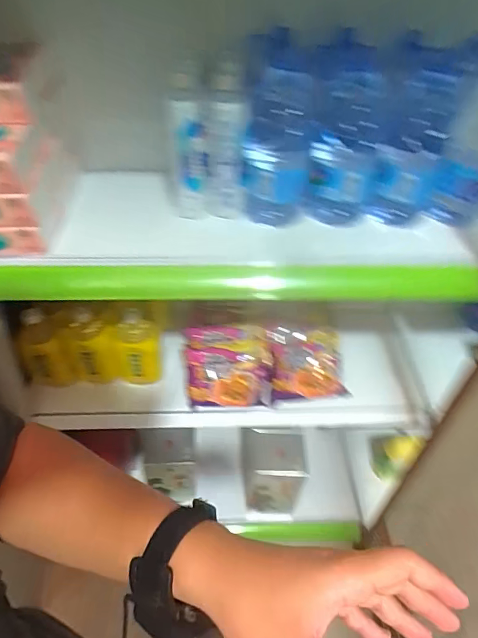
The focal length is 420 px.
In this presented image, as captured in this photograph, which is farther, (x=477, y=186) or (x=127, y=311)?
(x=127, y=311)

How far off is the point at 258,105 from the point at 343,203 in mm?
207

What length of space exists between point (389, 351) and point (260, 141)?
74.1 centimetres

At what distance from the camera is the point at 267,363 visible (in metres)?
0.91

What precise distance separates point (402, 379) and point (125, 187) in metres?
0.91

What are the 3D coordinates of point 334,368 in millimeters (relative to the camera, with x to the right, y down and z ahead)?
(207, 108, 907)

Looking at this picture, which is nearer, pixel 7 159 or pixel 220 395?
pixel 7 159

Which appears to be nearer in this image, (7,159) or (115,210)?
(7,159)

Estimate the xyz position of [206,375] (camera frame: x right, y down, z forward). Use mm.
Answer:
(-69, 120, 893)

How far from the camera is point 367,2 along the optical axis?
0.55 meters

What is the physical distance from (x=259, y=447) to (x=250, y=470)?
8.5 cm

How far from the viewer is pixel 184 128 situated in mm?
645

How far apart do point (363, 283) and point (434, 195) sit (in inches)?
7.42

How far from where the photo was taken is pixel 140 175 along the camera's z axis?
0.80 meters

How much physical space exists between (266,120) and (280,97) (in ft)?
0.12

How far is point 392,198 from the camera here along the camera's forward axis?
0.68 metres

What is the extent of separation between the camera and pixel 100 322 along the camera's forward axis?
2.934ft

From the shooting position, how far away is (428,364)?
1142mm

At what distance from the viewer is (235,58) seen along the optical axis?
0.59 m

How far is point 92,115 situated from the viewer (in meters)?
0.87

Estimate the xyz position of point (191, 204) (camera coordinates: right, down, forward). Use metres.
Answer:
(-0.080, -0.194, 0.704)

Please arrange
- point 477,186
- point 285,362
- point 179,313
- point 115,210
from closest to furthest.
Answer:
1. point 477,186
2. point 115,210
3. point 285,362
4. point 179,313

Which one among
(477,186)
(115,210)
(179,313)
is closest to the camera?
(477,186)
